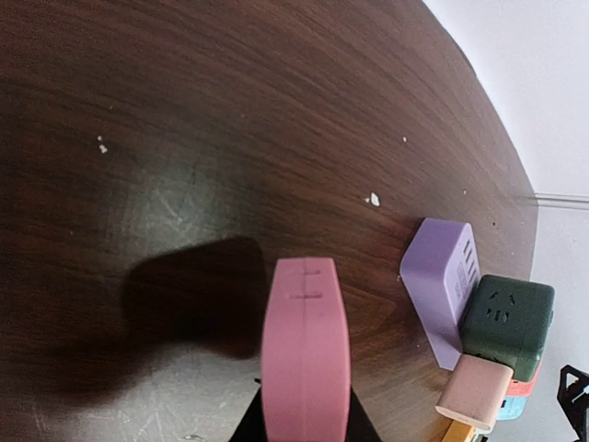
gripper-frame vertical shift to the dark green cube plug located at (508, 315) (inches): down: 1.2
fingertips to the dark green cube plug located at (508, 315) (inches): 5.9
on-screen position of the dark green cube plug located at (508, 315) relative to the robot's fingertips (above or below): above
